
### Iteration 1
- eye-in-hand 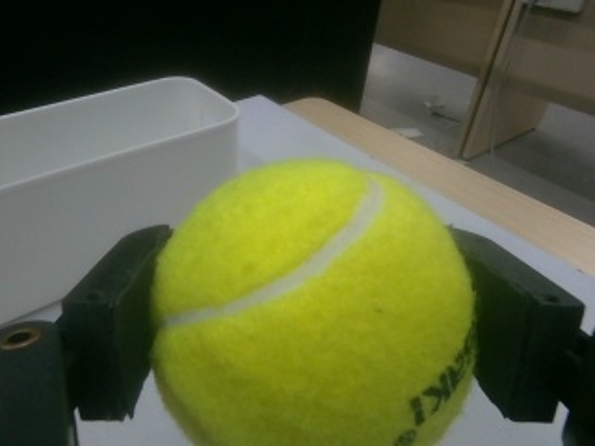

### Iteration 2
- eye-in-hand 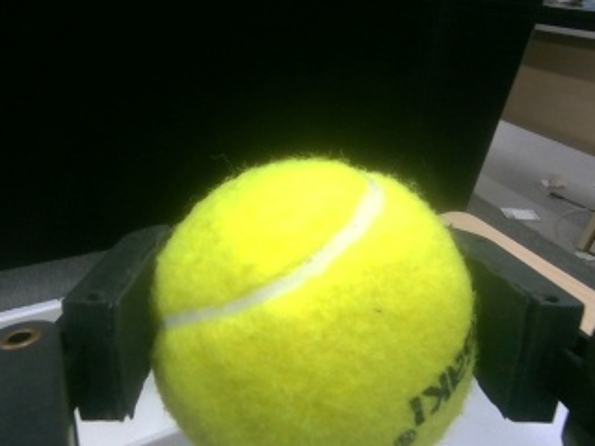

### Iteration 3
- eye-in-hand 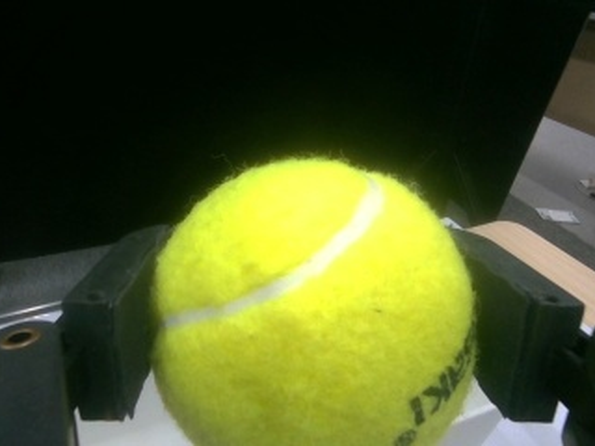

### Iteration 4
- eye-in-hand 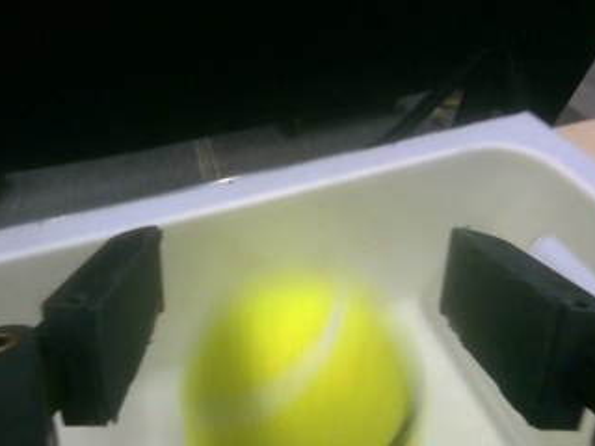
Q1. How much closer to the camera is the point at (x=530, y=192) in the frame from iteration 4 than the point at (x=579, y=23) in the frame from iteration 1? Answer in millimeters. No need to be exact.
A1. 1193 millimetres

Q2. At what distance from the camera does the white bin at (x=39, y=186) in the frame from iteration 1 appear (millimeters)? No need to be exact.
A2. 206 millimetres

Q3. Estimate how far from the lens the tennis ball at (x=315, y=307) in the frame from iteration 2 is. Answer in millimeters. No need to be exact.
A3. 67 millimetres

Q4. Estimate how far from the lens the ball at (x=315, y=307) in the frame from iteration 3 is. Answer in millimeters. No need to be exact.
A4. 66 millimetres

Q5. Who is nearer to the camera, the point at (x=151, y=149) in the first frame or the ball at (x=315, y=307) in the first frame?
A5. the ball at (x=315, y=307) in the first frame

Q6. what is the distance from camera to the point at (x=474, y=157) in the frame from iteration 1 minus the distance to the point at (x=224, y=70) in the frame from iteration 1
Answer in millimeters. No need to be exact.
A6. 617 millimetres

